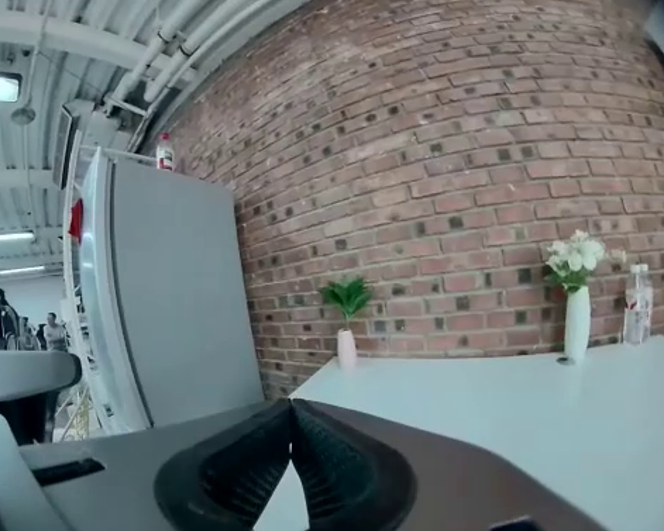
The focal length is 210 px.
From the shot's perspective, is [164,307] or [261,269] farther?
[261,269]

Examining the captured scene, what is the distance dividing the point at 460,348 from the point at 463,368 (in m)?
0.079

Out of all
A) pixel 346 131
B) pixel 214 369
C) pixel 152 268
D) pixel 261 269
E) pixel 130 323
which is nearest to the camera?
pixel 130 323

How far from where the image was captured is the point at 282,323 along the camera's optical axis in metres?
0.846

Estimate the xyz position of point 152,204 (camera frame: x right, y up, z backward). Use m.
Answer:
(-0.542, 0.209, -0.515)

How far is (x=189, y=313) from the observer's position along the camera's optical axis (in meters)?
0.579

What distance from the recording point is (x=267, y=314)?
34.64 inches

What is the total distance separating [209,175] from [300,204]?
25.75 inches

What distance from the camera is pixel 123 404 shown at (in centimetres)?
33.3

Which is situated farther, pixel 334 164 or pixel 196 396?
pixel 334 164

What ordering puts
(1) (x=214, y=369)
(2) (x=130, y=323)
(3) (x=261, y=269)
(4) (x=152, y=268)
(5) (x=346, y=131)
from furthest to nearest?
(3) (x=261, y=269) > (5) (x=346, y=131) > (1) (x=214, y=369) > (4) (x=152, y=268) > (2) (x=130, y=323)

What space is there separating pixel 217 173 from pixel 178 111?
3.024 feet

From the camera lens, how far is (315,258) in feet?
2.579

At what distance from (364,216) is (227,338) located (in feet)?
2.182

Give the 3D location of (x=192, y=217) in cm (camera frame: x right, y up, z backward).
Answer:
(-48.7, 18.5, -65.4)

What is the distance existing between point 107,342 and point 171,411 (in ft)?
0.937

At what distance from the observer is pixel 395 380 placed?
52.9cm

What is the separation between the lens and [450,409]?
0.371 metres

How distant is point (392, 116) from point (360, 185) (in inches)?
10.65

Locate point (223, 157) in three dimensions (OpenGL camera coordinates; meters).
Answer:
(-0.546, 0.592, -0.983)

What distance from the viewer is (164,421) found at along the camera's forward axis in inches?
15.55

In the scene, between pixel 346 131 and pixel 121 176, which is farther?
pixel 346 131

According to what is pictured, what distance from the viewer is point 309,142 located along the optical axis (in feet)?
2.587
